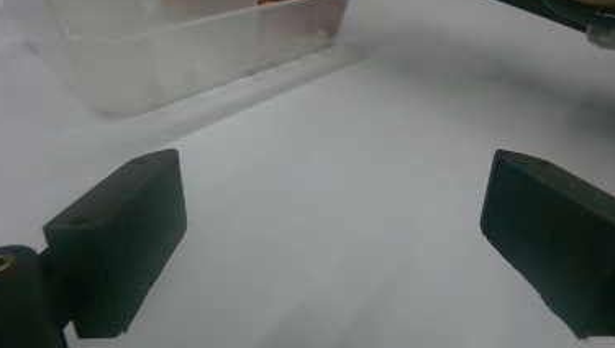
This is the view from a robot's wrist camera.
Compute the norm of the vector from the spot at (292, 138) to the spot at (61, 115). (Unit: m) Reply in plain English. Around 0.134 meters.
Compute the norm of the vector from the spot at (2, 53) to the spot at (322, 334). (Unit: m) Reply in plain English. Around 0.273 meters.
Compute the norm of the vector from the spot at (355, 320) to the spot at (327, 132). (Unit: m) Reply in plain English. Around 0.126 meters.
Camera-to-spot at (355, 320) range (m)? Reply in plain English. It's roughly 0.144 meters from the lens.
The spot at (61, 115) or the spot at (2, 53), which one's closer? Reply in plain English. Looks like the spot at (61, 115).
is the spot at (327, 132) behind the spot at (322, 334) depth-wise
(Y/N) Y
depth of the spot at (292, 138)
(Unit: m) Reply in plain English. The depth is 0.224 meters.
